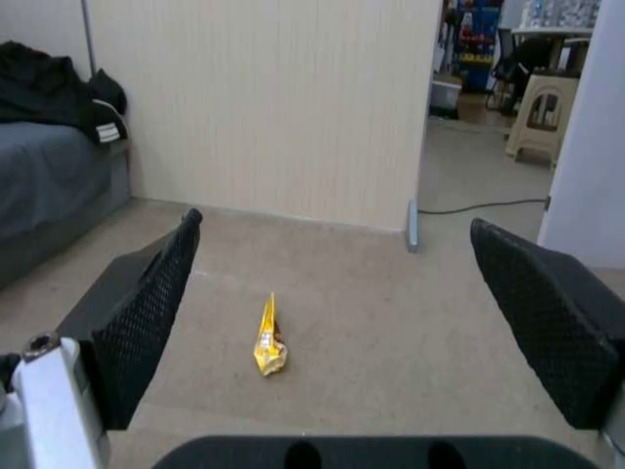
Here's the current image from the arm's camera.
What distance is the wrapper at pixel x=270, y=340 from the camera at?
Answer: Roughly 72.3cm from the viewpoint.
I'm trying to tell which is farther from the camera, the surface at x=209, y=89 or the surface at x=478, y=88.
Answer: It would be the surface at x=478, y=88.
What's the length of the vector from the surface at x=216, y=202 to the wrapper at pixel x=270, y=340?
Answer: That's roughly 72.5cm.
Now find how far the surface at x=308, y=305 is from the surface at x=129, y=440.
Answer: I get 46.0cm.
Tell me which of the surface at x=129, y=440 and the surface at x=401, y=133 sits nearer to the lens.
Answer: The surface at x=129, y=440 is closest.
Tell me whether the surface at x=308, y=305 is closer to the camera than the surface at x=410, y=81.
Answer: yes
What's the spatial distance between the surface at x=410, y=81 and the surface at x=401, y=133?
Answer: ~13.3cm
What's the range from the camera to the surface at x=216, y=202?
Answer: About 131.9cm.
